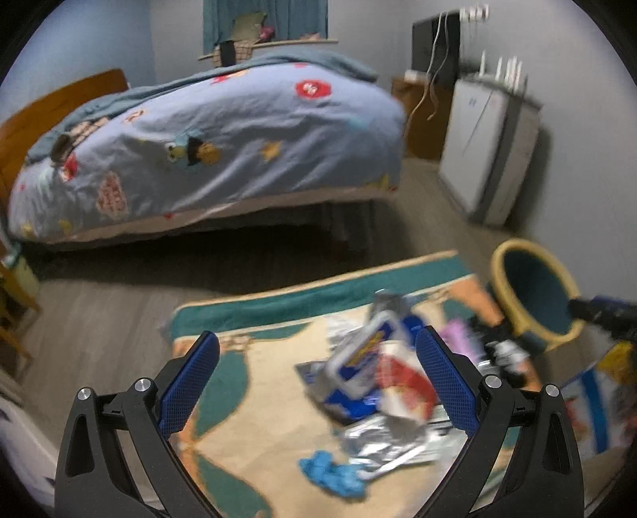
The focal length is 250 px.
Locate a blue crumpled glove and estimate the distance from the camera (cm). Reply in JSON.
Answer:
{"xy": [330, 474], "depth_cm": 17.7}

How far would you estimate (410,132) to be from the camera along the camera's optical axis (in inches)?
47.76

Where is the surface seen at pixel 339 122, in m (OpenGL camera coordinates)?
(0.039, 0.269, -0.414)

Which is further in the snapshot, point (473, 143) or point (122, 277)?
point (473, 143)

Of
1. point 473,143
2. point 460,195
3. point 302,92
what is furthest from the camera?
point 460,195

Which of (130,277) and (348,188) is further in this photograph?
(130,277)

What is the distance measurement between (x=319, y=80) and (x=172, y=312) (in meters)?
0.72

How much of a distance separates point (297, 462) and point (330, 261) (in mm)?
590

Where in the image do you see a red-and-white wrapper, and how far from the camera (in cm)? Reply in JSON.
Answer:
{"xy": [401, 383], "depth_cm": 21.2}

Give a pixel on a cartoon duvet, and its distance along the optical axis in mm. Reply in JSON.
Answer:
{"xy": [207, 148], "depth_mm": 472}

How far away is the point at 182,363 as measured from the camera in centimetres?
8.0

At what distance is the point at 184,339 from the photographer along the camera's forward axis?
0.32 metres

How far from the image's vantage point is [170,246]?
2.638 ft

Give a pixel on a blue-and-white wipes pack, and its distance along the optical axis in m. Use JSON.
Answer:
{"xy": [358, 359], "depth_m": 0.235}

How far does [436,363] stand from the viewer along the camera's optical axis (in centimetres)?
8.9

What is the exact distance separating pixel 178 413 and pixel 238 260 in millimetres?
718

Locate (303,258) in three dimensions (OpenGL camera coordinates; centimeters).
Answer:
(-4.8, 1.6, -75.5)

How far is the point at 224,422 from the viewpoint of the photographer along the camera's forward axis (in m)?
0.24

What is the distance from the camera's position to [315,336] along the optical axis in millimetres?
329

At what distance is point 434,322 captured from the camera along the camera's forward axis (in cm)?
33.5

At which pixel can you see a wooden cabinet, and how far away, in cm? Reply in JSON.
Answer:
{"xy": [421, 116], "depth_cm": 111.6}

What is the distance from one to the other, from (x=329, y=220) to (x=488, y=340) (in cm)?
43.8

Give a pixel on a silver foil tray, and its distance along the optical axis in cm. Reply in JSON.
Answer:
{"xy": [382, 442], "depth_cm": 20.3}
